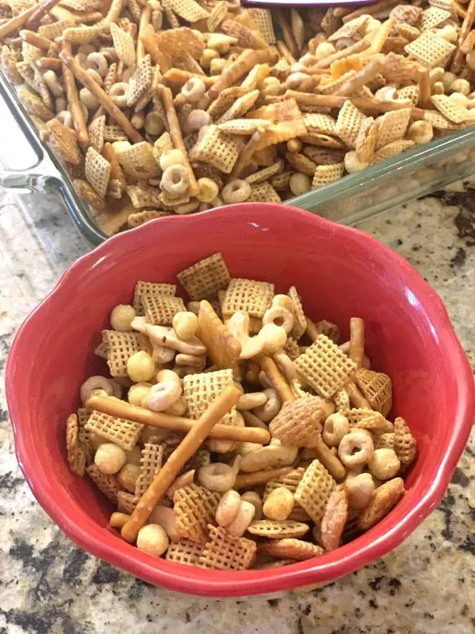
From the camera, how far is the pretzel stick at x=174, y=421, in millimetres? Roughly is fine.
382 mm

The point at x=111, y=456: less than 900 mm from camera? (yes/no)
yes

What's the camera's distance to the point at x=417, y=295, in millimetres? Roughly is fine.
396 mm

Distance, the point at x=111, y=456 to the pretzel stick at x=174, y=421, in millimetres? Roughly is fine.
27 mm

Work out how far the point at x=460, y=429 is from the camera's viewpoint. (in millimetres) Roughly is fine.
361 mm

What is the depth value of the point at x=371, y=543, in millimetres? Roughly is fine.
337 mm

